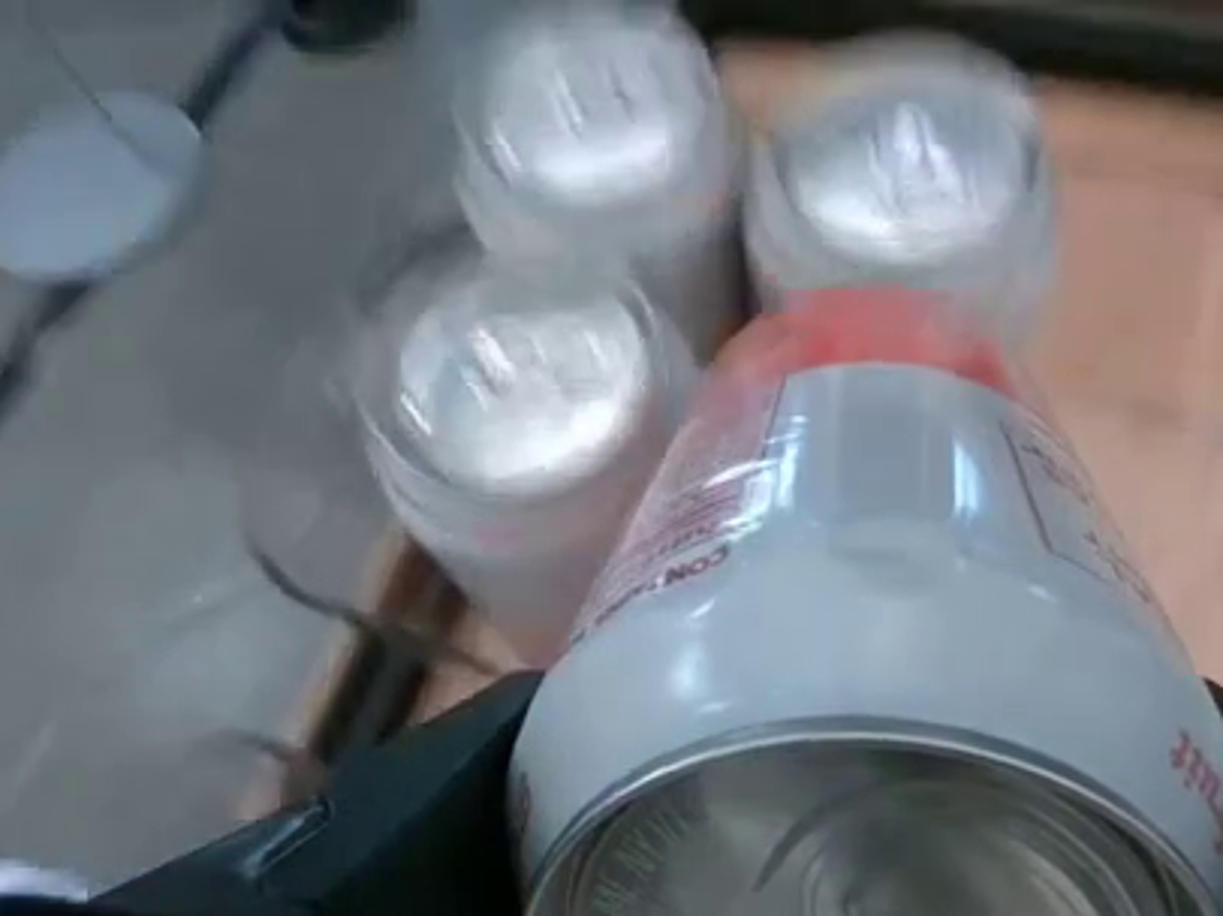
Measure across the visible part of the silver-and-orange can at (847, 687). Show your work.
Actual size ≈ 5.6 cm
Edges: (540, 687), (1206, 687)
Apparent size = 1206 - 540 = 666 px
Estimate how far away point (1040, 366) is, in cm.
31.8
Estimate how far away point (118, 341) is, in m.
1.407
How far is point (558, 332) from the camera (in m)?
0.185
